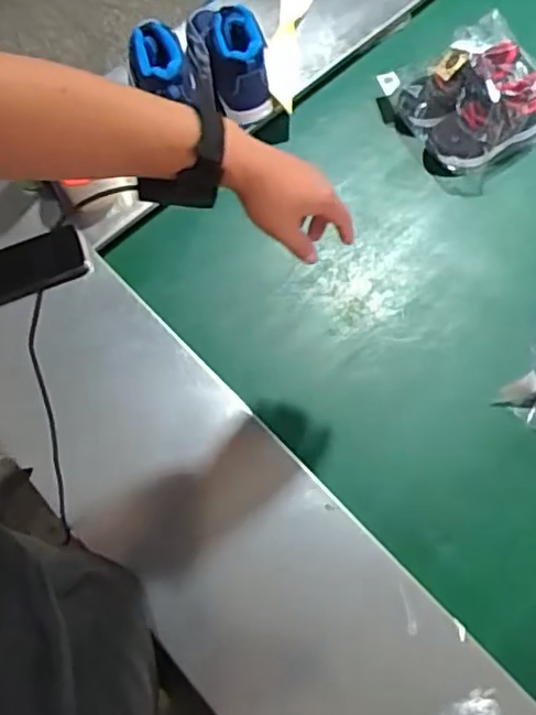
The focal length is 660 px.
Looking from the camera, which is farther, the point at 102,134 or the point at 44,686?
the point at 102,134

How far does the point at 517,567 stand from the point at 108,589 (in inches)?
17.58

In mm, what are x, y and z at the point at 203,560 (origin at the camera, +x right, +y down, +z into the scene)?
(-74, 232, 766)

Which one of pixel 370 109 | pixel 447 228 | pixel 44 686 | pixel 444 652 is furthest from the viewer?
pixel 370 109

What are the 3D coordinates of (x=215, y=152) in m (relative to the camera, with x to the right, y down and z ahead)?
(-0.041, -0.159, 0.507)

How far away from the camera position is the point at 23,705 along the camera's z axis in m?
0.38

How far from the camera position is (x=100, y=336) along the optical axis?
842mm

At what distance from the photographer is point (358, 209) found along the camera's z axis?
932 millimetres

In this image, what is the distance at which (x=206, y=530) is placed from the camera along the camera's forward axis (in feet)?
2.53

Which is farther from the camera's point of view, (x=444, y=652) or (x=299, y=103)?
(x=299, y=103)

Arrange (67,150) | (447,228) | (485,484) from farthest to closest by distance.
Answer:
(447,228) > (485,484) > (67,150)

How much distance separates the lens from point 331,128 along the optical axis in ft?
3.23

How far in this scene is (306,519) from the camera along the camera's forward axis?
0.75 m

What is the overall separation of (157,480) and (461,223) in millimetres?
540

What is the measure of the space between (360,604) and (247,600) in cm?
12.7

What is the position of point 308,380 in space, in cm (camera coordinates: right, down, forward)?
(5.4, 3.0, 86.3)

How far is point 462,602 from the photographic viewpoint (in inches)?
28.98

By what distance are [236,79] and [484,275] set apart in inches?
17.10

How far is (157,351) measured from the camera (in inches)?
32.97

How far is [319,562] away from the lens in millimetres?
740

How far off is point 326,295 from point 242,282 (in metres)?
0.12

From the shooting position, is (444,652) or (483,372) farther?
(483,372)

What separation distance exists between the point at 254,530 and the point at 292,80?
0.65 metres
